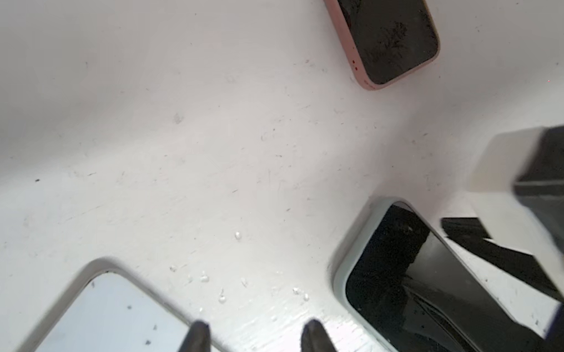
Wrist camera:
Prompt: Distance of point (77, 296) from camera < 40 centimetres? True or false?
Response: True.

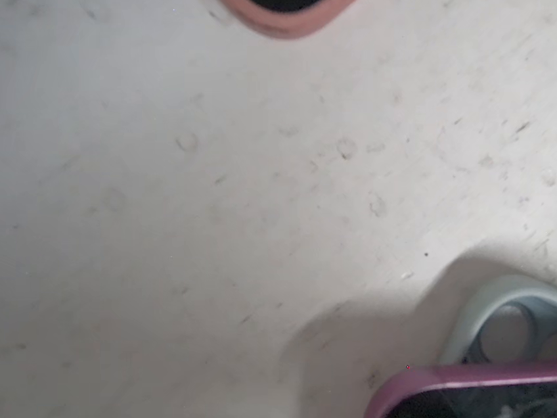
Prompt: Distance of point (304, 39) from camera < 5 centimetres? True or false?
Response: False.

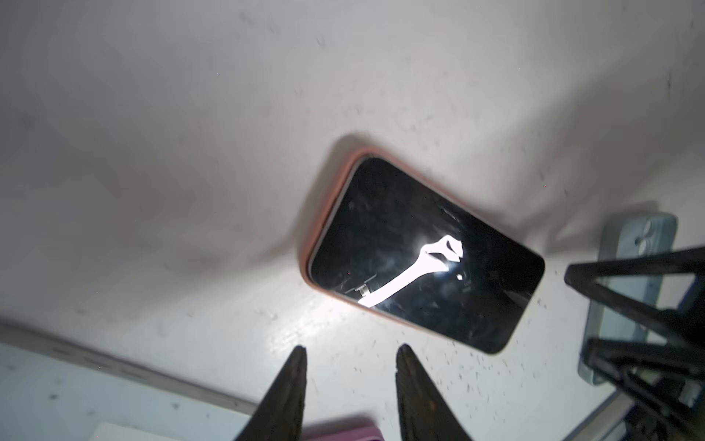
Prompt: Distance of point (537, 266) from camera < 10 centimetres? True or false?
Response: False.

